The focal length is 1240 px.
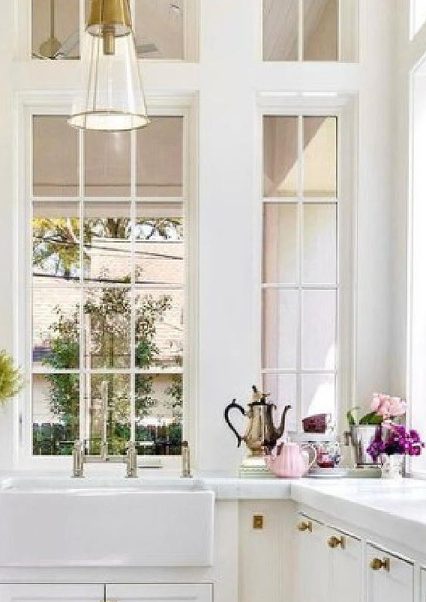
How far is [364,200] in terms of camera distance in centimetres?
475

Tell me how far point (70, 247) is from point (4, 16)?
92 centimetres

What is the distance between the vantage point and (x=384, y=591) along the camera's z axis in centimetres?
288

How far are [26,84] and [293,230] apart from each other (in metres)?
1.17

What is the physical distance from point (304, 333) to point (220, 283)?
40 centimetres

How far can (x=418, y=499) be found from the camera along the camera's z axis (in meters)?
3.23

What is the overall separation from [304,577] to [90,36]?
6.25 feet

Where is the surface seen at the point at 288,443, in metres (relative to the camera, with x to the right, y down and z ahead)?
(0.26, 0.50, 4.40)

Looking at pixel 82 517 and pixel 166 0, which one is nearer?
pixel 82 517

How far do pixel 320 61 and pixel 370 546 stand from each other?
237 centimetres

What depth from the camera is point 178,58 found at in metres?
4.83

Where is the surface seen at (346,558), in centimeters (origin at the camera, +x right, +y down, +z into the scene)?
(35, 68, 332)

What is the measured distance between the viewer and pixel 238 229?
186 inches

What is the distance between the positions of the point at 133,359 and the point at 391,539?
2186 mm

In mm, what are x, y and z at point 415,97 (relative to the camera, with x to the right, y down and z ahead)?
(732, -737, 4527)

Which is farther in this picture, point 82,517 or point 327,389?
point 327,389

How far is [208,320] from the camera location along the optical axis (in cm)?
468

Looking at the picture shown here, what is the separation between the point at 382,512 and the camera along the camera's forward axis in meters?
2.80

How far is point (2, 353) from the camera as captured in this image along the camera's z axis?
449 cm

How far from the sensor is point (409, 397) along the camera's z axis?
14.8 ft
